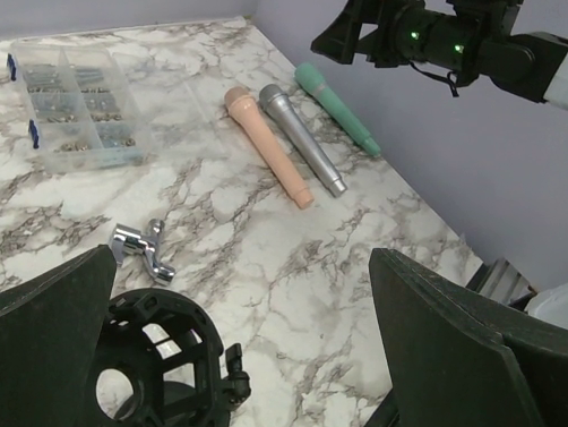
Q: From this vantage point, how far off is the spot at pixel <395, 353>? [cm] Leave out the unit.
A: 12.6
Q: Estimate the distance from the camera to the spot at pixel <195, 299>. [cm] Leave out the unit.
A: 51.9
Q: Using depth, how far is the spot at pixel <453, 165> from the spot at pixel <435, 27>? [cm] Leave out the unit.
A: 40.6
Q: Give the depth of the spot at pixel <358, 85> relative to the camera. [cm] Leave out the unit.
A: 91.5
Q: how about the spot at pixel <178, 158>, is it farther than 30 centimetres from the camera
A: Yes.
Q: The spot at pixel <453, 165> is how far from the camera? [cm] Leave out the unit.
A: 85.8
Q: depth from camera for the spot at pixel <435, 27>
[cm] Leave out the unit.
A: 50.1
